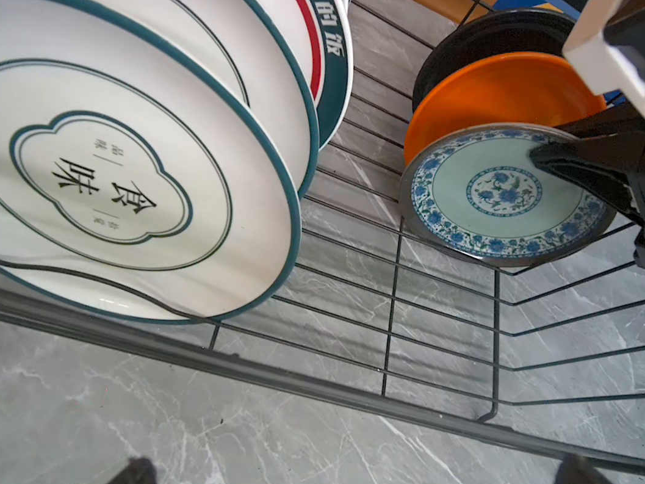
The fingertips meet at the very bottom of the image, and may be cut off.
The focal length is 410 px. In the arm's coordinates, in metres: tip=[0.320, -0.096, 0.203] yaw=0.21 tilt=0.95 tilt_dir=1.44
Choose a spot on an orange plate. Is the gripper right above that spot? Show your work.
Orange plate: pixel (517, 86)
Spot straight below the gripper: (224, 454)
Gap right in the picture ≈ 0.154 m
Gap up in the picture ≈ 0.220 m
Picture right, in the arm's axes = (cos(yaw), sin(yaw)) = (cos(0.21), sin(0.21)) = (0.978, 0.208)
Picture up, in the arm's axes = (-sin(yaw), cos(yaw)) = (-0.208, 0.978)
Move = gap right × picture right + gap up × picture up = 0.154 × (0.978, 0.208) + 0.220 × (-0.208, 0.978) = (0.105, 0.247) m
Target = tip + move = (0.320, -0.096) + (0.105, 0.247) = (0.425, 0.151) m
Length of the move = √(0.105² + 0.247²) = 0.268 m
Lined up (within 0.02 m)? 0.268 ≥ 0.02, so no
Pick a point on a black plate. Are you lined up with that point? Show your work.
Black plate: pixel (517, 30)
Spot straight below the gripper: (224, 454)
Gap right in the picture ≈ 0.153 m
Gap up in the picture ≈ 0.259 m
Picture right, in the arm's axes = (cos(yaw), sin(yaw)) = (cos(0.21), sin(0.21)) = (0.978, 0.208)
Picture up, in the arm's axes = (-sin(yaw), cos(yaw)) = (-0.208, 0.978)
Move = gap right × picture right + gap up × picture up = 0.153 × (0.978, 0.208) + 0.259 × (-0.208, 0.978) = (0.096, 0.285) m
Target = tip + move = (0.320, -0.096) + (0.096, 0.285) = (0.416, 0.189) m
Length of the move = √(0.096² + 0.285²) = 0.301 m
Lined up (within 0.02 m)? 0.301 ≥ 0.02, so no
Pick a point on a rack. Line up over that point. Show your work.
Rack: pixel (367, 343)
Spot straight below the gripper: (224, 454)
Gap right in the picture ≈ 0.097 m
Gap up in the picture ≈ 0.070 m
Picture right, in the arm's axes = (cos(yaw), sin(yaw)) = (cos(0.21), sin(0.21)) = (0.978, 0.208)
Picture up, in the arm's axes = (-sin(yaw), cos(yaw)) = (-0.208, 0.978)
Move = gap right × picture right + gap up × picture up = 0.097 × (0.978, 0.208) + 0.070 × (-0.208, 0.978) = (0.080, 0.089) m
Target = tip + move = (0.320, -0.096) + (0.080, 0.089) = (0.400, -0.007) m
Length of the move = √(0.080² + 0.089²) = 0.120 m
Lined up already (within 0.02 m)? 0.120 ≥ 0.02, so no
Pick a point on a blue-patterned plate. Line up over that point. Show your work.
Blue-patterned plate: pixel (484, 205)
Spot straight below the gripper: (224, 454)
Gap right in the picture ≈ 0.173 m
Gap up in the picture ≈ 0.167 m
Picture right, in the arm's axes = (cos(yaw), sin(yaw)) = (cos(0.21), sin(0.21)) = (0.978, 0.208)
Picture up, in the arm's axes = (-sin(yaw), cos(yaw)) = (-0.208, 0.978)
Move = gap right × picture right + gap up × picture up = 0.173 × (0.978, 0.208) + 0.167 × (-0.208, 0.978) = (0.134, 0.199) m
Target = tip + move = (0.320, -0.096) + (0.134, 0.199) = (0.454, 0.103) m
Length of the move = √(0.134² + 0.199²) = 0.240 m
Lined up already (within 0.02 m)? 0.240 ≥ 0.02, so no
